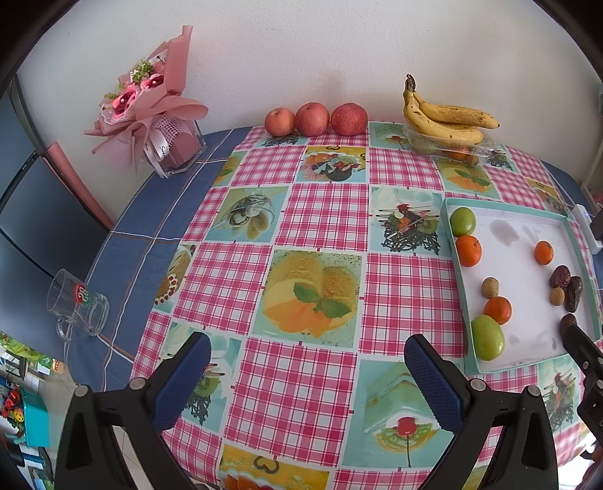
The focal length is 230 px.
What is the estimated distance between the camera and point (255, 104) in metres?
0.516

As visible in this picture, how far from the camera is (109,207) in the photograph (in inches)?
38.20

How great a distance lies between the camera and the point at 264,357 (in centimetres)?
22.7

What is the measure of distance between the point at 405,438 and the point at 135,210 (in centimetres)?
65.2

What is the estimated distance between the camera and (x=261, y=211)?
1.166 ft

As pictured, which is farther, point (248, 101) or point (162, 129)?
point (248, 101)

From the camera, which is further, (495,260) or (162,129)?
(162,129)

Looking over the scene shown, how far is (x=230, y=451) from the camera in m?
0.163

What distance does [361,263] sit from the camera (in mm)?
274

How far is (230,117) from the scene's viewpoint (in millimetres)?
555

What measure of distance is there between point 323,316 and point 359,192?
19.5 cm

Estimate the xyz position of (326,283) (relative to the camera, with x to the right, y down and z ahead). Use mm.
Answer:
(29, 45, 266)

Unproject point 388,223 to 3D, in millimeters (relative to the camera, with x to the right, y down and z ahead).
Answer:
(118, -30, 302)

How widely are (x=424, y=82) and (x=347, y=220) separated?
39.1 centimetres

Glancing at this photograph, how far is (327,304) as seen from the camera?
25.1 cm

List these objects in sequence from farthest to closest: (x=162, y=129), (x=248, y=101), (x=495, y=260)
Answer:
(x=248, y=101), (x=162, y=129), (x=495, y=260)

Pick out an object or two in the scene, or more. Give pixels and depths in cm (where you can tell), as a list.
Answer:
- glass mug (75,306)
- tray (462,297): 20.5 cm
- clear vase (186,164)

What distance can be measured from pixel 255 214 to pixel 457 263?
0.289 meters
